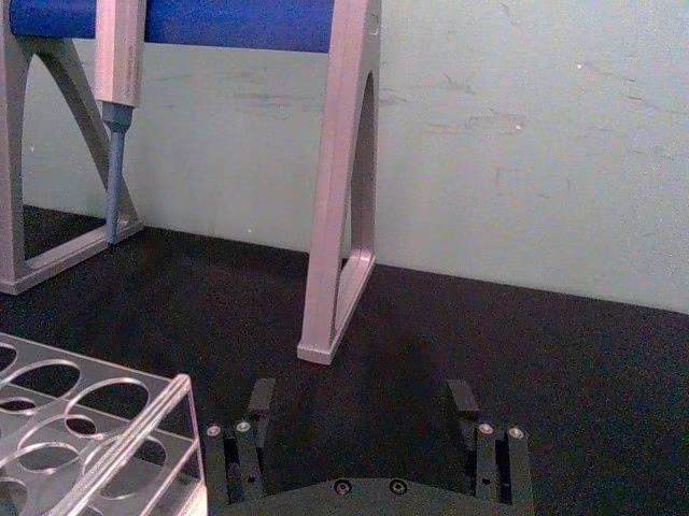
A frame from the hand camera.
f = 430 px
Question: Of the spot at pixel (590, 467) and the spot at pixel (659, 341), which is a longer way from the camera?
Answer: The spot at pixel (659, 341)

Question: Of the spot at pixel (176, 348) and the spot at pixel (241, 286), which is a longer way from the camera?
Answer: The spot at pixel (241, 286)

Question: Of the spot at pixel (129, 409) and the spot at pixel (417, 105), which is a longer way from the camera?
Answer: The spot at pixel (417, 105)

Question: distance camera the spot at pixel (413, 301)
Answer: 390 mm

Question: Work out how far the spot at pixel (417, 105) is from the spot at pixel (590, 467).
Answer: 307 mm

